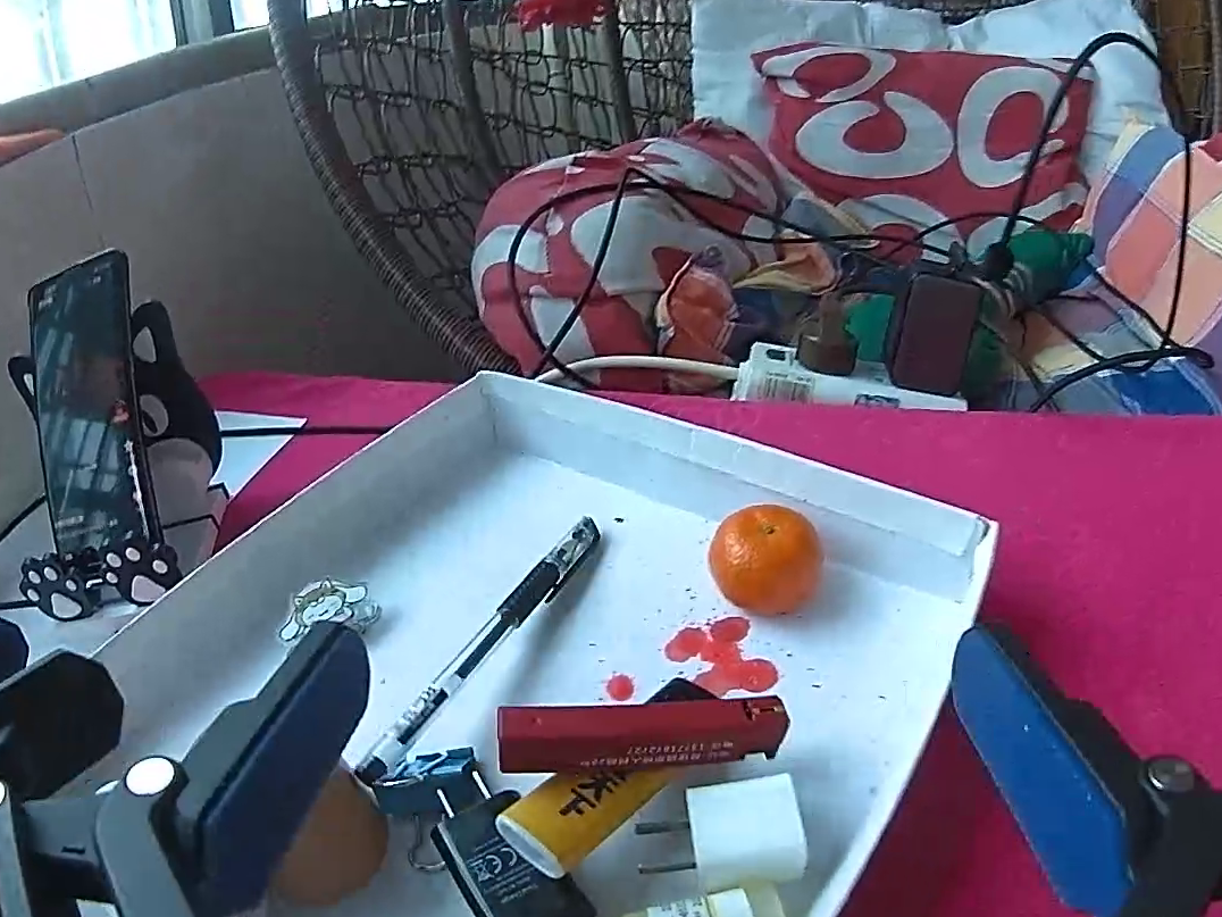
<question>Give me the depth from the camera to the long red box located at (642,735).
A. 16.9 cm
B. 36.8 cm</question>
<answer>A. 16.9 cm</answer>
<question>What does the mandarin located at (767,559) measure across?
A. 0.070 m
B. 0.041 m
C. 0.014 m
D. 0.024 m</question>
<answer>B. 0.041 m</answer>
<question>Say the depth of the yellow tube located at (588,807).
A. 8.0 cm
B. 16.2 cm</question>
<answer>B. 16.2 cm</answer>
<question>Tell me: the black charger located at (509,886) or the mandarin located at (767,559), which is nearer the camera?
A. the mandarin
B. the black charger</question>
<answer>B. the black charger</answer>
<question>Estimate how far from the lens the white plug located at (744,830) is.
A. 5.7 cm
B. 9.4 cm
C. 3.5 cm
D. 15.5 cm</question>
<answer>D. 15.5 cm</answer>
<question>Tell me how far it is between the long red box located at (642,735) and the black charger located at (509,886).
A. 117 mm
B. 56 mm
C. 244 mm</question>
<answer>B. 56 mm</answer>
